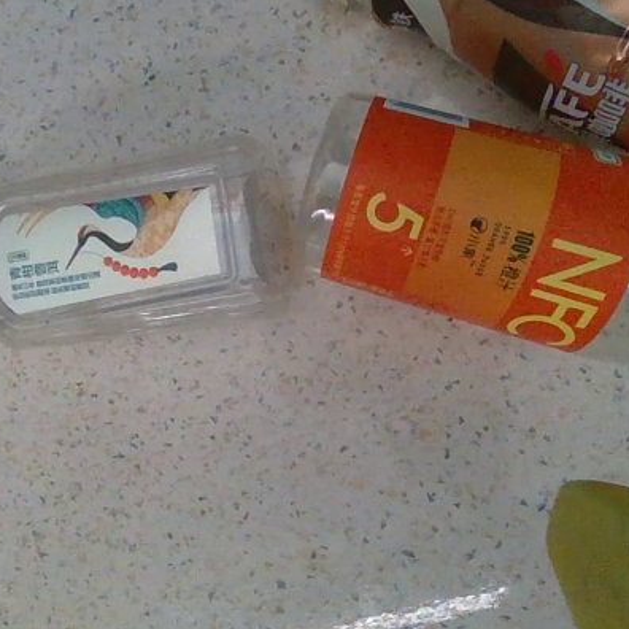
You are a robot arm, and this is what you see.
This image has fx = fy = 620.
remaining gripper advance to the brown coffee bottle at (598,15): 10.2cm
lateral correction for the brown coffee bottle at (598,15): right
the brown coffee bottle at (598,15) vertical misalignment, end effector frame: up 6.4cm
